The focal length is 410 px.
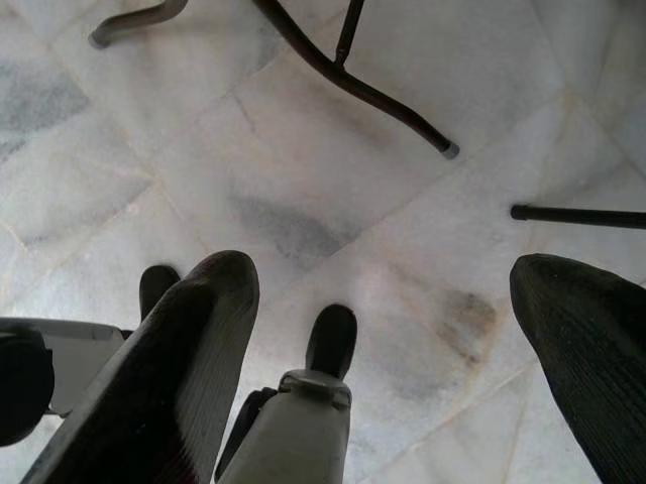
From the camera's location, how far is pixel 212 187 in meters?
0.678

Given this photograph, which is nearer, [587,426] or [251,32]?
[587,426]

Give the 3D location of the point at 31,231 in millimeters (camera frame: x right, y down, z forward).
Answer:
(-498, -15, 693)

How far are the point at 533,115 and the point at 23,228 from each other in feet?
2.887

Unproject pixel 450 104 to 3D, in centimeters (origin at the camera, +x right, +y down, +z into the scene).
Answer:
(21.2, -22.4, 66.8)

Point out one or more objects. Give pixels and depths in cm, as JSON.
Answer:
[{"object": "black table legs", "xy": [343, 71], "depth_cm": 53.2}]

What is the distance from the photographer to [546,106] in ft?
2.177

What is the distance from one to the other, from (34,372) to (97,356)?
0.080 m

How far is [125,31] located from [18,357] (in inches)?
23.27

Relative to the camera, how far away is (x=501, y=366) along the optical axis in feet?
2.130

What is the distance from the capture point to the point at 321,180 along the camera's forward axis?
67.0 centimetres

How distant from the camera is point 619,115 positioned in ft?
2.159

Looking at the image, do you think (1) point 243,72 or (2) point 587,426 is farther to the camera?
(1) point 243,72

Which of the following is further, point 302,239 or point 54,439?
point 302,239

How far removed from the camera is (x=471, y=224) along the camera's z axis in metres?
0.660

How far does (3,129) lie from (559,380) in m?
0.897

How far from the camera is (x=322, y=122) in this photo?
674 mm

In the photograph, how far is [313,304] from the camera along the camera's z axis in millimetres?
665
